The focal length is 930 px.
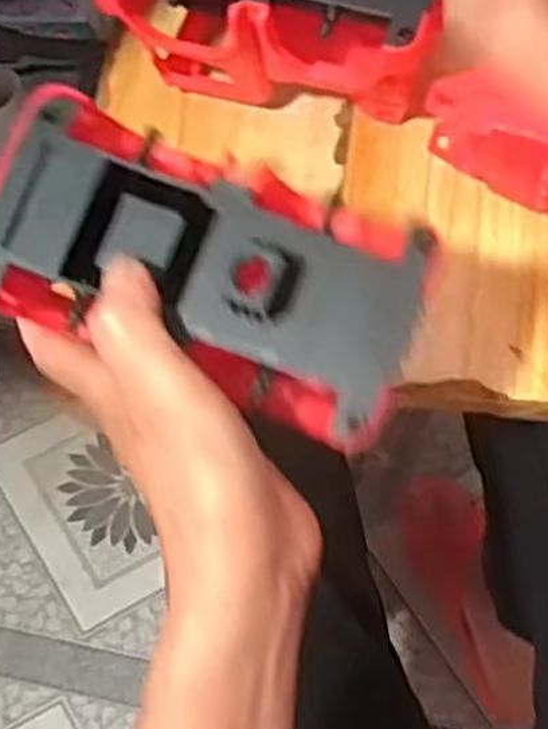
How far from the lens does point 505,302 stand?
429mm

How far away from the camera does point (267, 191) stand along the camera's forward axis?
12.87 inches

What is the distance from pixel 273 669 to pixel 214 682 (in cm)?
2.3

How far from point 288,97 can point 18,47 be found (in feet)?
2.474

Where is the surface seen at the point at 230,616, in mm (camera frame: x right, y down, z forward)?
(-12, 78, 296)

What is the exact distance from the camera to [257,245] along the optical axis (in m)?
0.308

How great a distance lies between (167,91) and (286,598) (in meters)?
0.294

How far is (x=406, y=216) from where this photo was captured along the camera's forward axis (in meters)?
0.455

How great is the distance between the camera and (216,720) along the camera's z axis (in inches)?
11.73

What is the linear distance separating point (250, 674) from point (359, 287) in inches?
5.10

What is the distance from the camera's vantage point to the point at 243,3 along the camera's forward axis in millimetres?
402

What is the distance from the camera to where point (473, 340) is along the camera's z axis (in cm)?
42.4

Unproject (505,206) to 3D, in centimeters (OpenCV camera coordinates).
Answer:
(11.4, -7.8, 44.7)

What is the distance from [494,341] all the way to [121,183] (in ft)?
0.607

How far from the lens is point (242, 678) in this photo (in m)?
0.301

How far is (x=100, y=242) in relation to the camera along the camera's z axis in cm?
33.5

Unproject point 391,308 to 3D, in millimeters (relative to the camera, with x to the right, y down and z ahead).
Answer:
(40, -19, 309)
